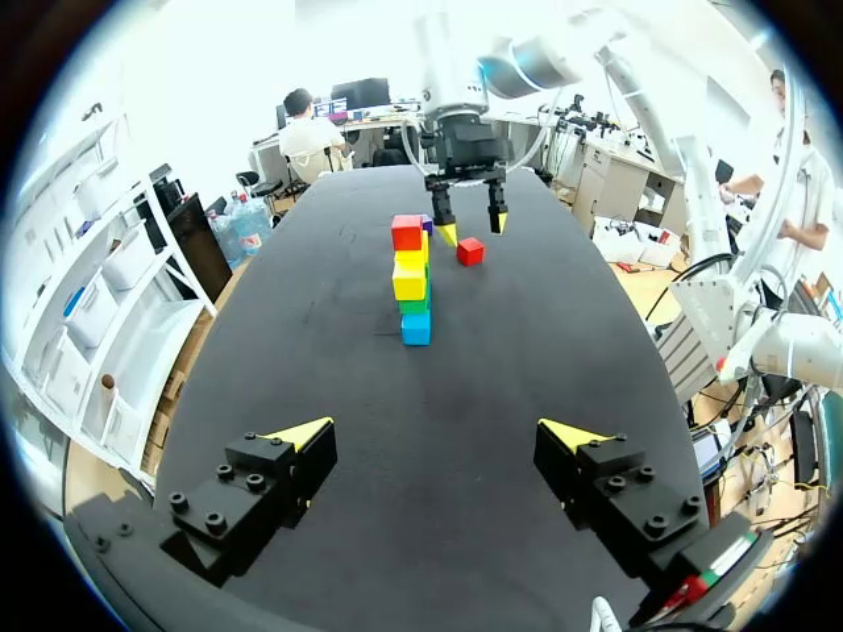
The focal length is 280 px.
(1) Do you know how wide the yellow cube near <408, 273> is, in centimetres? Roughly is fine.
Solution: About 3 cm across.
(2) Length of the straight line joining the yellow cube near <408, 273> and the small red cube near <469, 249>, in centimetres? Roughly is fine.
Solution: I get 17 cm.
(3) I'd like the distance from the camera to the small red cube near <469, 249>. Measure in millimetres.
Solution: It's roughly 408 mm from the lens.
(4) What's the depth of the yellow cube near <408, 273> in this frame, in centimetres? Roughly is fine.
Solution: The yellow cube near <408, 273> sits about 28 cm away.
